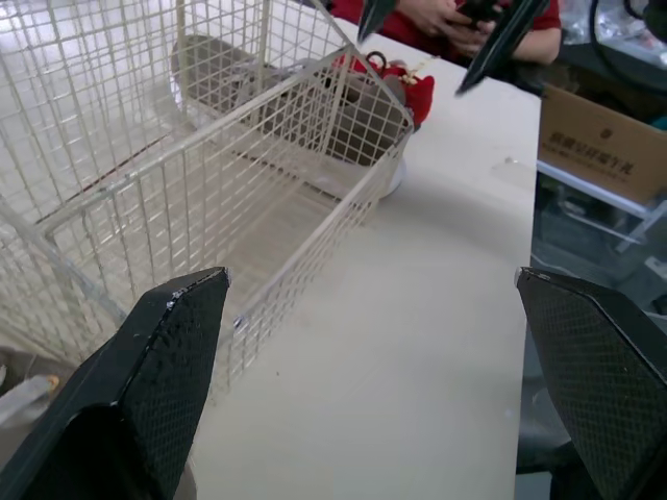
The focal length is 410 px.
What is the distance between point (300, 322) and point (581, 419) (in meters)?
0.22

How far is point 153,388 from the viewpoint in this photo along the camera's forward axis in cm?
6.1

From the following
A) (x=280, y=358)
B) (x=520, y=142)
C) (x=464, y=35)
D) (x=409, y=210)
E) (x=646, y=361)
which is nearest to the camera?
(x=646, y=361)

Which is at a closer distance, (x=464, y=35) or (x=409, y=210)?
(x=409, y=210)

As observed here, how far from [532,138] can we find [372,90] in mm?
361

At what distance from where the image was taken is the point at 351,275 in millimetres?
319

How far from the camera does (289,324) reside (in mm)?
275

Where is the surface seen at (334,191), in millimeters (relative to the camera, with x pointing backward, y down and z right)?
(-370, -51, -3)

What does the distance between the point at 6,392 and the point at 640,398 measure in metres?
0.25

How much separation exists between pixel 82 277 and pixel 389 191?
0.30 m

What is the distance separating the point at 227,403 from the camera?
23.1 centimetres

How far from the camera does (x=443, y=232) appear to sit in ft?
1.26

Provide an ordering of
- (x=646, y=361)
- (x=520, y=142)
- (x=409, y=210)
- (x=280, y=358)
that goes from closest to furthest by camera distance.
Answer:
(x=646, y=361) < (x=280, y=358) < (x=409, y=210) < (x=520, y=142)

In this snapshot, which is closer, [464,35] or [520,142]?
[520,142]

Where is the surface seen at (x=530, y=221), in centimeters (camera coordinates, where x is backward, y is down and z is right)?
(-43.9, -2.8, 20.8)

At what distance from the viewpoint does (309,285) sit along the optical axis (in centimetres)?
30.1

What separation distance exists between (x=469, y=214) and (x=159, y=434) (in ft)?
1.29

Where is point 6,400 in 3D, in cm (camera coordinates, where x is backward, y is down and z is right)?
(-19.2, 7.3, -15.7)

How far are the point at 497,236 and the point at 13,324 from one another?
0.38 m

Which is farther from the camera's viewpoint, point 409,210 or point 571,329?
point 409,210

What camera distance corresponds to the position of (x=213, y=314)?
88 mm

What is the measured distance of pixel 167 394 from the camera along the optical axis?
0.07 metres

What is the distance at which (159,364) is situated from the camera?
0.06 metres
